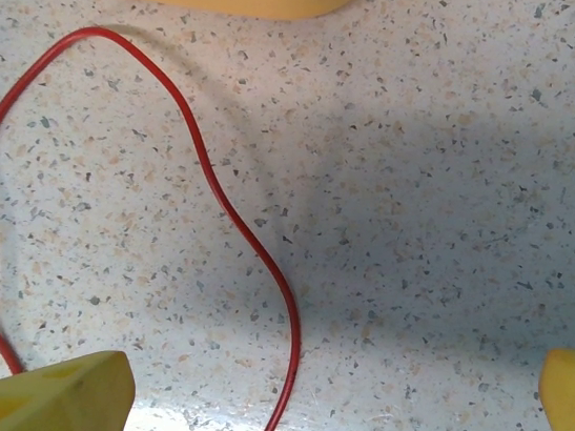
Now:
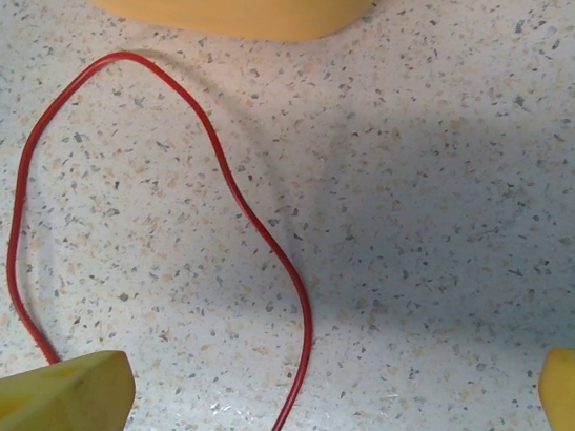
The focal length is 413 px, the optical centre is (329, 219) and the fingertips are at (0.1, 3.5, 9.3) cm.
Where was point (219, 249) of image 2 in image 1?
[200, 251]
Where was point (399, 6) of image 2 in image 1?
out of view
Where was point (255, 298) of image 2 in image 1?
[239, 305]
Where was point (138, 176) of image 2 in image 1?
[112, 167]
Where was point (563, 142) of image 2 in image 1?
out of view
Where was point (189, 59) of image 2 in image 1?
[170, 37]
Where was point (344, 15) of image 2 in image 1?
out of view
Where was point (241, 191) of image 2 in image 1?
[224, 187]
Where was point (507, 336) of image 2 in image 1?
[513, 355]
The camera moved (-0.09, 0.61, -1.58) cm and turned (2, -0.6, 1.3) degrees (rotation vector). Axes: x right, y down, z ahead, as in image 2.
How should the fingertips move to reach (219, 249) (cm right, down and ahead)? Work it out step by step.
Same point in image 1: (200, 251)
Lens distortion: small
With the camera's turn undone = (200, 251) rotated by (-2, 0.6, -1.3) degrees = (205, 268)
Shift in y = 268 - 249 = 19 px
Pixels from centre = 268 - 219 = 49 px
Depth = (focal length * move down - pixels from centre * move ahead) / shift = (413 * 0.61 - 49 * (-1.58)) / 19 = (251.93 - (-77.42)) / 19 = 329.35 / 19 = 17.3 cm
Right of the camera = (x - centre x) * depth / focal length = (219 - 329) * 17.3 / 413 = -4.6 cm
Down from the camera = (y - centre y) * depth / focal length = (249 - 219) * 17.3 / 413 = 1.3 cm
Offset = (right, down, depth) - fingertips = (-4.6, 1.3, 17.3) - (0.1, 3.5, 9.3) = (-4.7, -2.2, 8.0) cm
Between the fingers? no
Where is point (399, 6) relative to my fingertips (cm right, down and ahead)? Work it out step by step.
Same point in image 1: out of view, so can't triangulate
Estimated depth: about 17.4 cm
Right of the camera = (x - centre x) * depth / focal length = (399 - 329) * 17.4 / 413 = 2.9 cm
Down from the camera = (y - centre y) * depth / focal length = (6 - 219) * 17.4 / 413 = -9.0 cm
Offset = (right, down, depth) - fingertips = (2.9, -9.0, 17.4) - (0.1, 3.5, 9.3) = (2.8, -12.5, 8.1) cm
Between the fingers? no
